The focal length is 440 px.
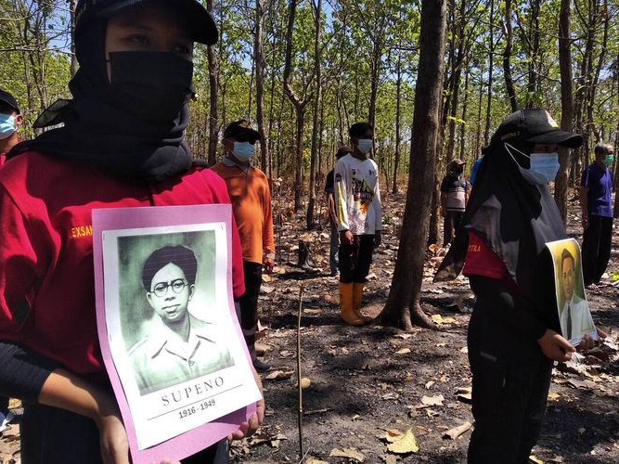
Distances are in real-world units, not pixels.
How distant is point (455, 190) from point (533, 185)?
7.54 meters

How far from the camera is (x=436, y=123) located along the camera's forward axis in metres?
5.06

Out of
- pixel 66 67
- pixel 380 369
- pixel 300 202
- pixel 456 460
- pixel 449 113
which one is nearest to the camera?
pixel 456 460

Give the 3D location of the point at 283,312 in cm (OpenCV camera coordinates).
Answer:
(-37, 115, 629)

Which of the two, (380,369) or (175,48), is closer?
(175,48)

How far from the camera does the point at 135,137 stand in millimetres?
1147

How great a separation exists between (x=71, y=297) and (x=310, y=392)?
10.7ft

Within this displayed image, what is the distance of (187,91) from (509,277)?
1619 mm

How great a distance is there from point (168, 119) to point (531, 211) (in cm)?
177

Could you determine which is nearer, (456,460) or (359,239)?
(456,460)

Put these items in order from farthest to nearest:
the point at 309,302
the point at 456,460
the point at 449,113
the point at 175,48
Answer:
the point at 449,113 > the point at 309,302 > the point at 456,460 > the point at 175,48

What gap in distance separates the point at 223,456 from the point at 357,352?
11.7ft

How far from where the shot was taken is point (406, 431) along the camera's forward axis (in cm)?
334

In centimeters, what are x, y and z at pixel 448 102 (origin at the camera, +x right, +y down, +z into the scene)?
(325, -302, 1014)

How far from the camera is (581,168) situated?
23.6 m

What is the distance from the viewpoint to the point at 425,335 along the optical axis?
5.18 m

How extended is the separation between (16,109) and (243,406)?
145 inches

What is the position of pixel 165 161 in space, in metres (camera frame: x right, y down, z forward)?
(-0.39, -0.19, 1.20)

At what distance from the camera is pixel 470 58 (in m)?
10.8

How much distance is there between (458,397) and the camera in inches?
151

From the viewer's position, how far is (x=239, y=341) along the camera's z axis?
1249 millimetres

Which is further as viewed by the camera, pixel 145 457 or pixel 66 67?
pixel 66 67

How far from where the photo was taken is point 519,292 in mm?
2041
